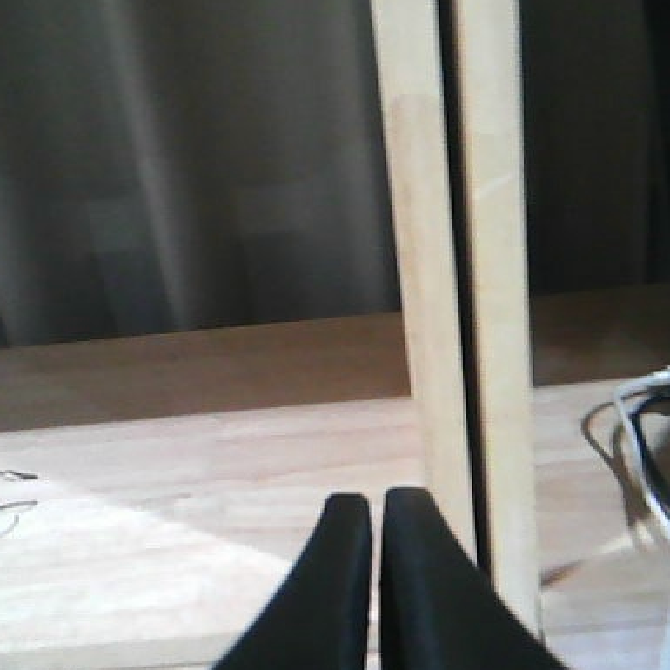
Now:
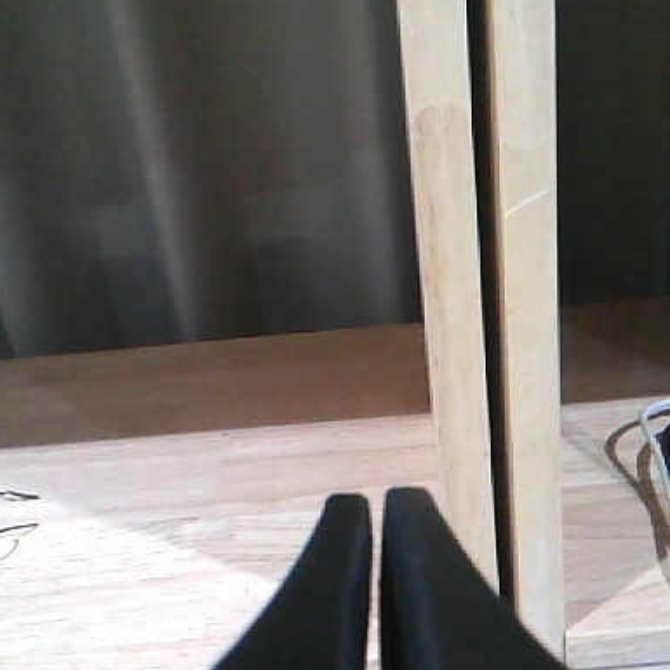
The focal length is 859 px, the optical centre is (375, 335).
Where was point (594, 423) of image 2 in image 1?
[570, 403]
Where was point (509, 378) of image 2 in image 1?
[481, 352]
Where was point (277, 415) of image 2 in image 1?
[267, 398]
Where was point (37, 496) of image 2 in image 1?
[36, 476]
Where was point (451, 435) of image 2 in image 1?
[428, 406]
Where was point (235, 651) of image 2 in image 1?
on the gripper
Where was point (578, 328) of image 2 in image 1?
[559, 315]
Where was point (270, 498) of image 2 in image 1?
[260, 476]
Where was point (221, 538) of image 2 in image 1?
[214, 513]
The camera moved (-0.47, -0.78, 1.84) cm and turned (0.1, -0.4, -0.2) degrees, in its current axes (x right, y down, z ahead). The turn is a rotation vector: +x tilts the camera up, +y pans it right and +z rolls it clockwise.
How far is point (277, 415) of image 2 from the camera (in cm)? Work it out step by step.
Same point in image 1: (267, 398)
Lens distortion: small
Corrected for the turn = (267, 398) rotated by (-0.1, 0.4, 0.2) degrees = (273, 399)
Shift in y = 399 - 415 = -16 px
Pixels from centre = 399 - 335 = 64 px
Depth = (focal length · move down - pixels from centre · move ahead) / shift = (859 · (-0.78) - 64 · 1.84) / (-16) = (-670.02 - 117.76) / (-16) = -787.78 / (-16) = 49.2 cm
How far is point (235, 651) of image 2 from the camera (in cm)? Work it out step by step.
Same point in image 1: it moves with the camera, so can't triangulate
Estimated depth ≈ 7.9 cm
